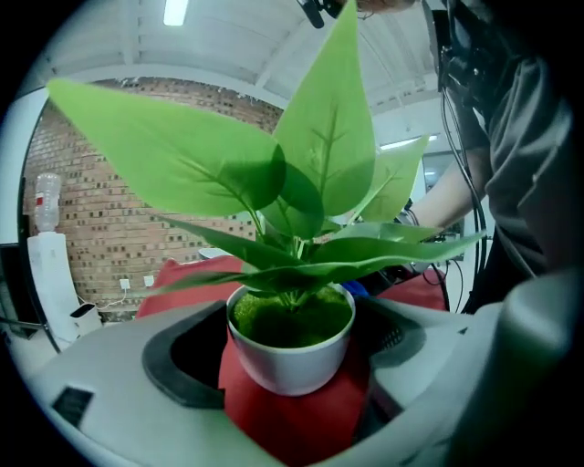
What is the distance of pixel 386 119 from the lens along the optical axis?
2224 millimetres

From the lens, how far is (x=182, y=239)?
1144 millimetres

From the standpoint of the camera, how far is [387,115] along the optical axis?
2.104 meters

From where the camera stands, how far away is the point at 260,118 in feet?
5.179

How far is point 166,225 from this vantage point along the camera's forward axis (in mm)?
1043

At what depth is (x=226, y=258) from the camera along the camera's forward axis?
0.482m

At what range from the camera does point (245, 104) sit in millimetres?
1426

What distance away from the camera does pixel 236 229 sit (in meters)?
1.489

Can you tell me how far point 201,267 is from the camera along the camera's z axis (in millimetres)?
375
